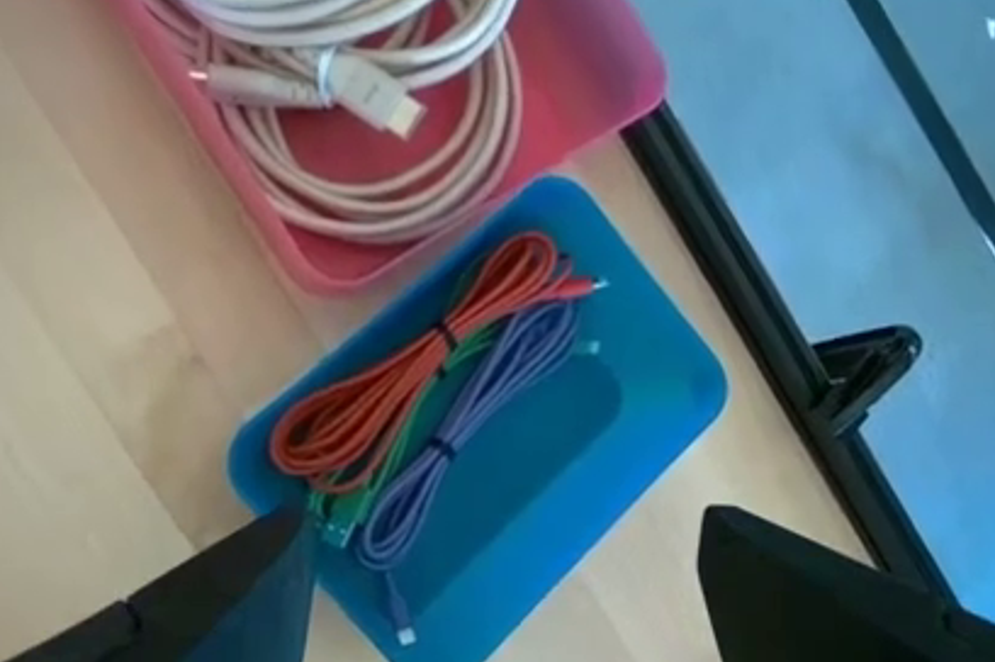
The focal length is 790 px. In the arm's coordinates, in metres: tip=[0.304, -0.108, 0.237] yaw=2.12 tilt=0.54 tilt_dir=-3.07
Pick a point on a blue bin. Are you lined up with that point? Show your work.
Blue bin: at (582, 441)
Where the gripper would land: (318, 507)
Error right in the image ≈ 0.129 m
Error up in the image ≈ 0.031 m
Image right, in the arm's axes = (cos(yaw), sin(yaw)) = (cos(2.12), sin(2.12)) = (-0.522, 0.853)
Image up, in the arm's axes = (-sin(yaw), cos(yaw)) = (-0.853, -0.522)
Move = error right · image right + error up · image up = 0.129 · (-0.522, 0.853) + 0.031 · (-0.853, -0.522) = (-0.094, 0.094) m
Target = tip + move = (0.304, -0.108) + (-0.094, 0.094) = (0.210, -0.014) m
Distance to move = √((-0.094)² + 0.094²) = 0.133 m
Lined up (within 0.02 m)? 0.133 ≥ 0.02, so no
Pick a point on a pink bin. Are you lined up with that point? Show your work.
Pink bin: at (594, 76)
Where the gripper would land: (318, 507)
Error right in the image ≈ 0.125 m
Error up in the image ≈ 0.206 m
Image right, in the arm's axes = (cos(yaw), sin(yaw)) = (cos(2.12), sin(2.12)) = (-0.522, 0.853)
Image up, in the arm's axes = (-sin(yaw), cos(yaw)) = (-0.853, -0.522)
Move = error right · image right + error up · image up = 0.125 · (-0.522, 0.853) + 0.206 · (-0.853, -0.522) = (-0.241, -0.001) m
Target = tip + move = (0.304, -0.108) + (-0.241, -0.001) = (0.063, -0.109) m
Distance to move = √((-0.241)² + (-0.001)²) = 0.241 m
Lined up (within 0.02 m)? 0.241 ≥ 0.02, so no
